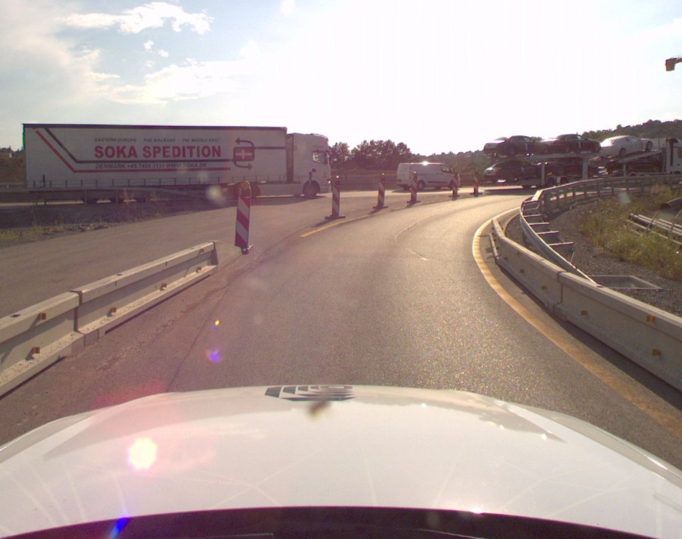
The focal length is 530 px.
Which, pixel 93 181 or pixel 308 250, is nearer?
pixel 308 250

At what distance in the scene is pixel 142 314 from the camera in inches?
238

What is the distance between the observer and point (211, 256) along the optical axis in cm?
874

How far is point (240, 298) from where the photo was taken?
7014 millimetres

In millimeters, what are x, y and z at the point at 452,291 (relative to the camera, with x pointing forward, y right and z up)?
(7819, 1533, -276)

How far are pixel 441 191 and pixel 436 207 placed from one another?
13.8 meters

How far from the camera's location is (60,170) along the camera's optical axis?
24891 mm

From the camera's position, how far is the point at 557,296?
6854mm

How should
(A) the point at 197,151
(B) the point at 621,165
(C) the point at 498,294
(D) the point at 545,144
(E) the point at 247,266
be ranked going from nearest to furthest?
(C) the point at 498,294
(E) the point at 247,266
(A) the point at 197,151
(D) the point at 545,144
(B) the point at 621,165

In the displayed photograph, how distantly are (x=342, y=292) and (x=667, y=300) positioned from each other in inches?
169

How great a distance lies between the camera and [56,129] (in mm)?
24473

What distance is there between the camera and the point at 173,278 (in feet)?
23.8

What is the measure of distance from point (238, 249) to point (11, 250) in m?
4.73

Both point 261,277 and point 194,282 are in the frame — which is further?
point 261,277

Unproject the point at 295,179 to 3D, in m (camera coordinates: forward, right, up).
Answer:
(30.69, -2.70, 5.19)

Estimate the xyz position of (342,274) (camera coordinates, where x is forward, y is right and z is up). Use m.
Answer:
(8.98, -0.01, -0.06)

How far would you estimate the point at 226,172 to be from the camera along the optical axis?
2861 cm

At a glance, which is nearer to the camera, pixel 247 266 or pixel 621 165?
pixel 247 266

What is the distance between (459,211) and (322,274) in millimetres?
14708

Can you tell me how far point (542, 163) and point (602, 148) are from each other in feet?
26.3

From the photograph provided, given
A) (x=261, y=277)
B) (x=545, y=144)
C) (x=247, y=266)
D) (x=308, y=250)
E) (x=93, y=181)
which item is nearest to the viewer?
(x=261, y=277)

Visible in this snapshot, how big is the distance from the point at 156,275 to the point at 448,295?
3898mm

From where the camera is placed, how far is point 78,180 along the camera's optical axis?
2540cm
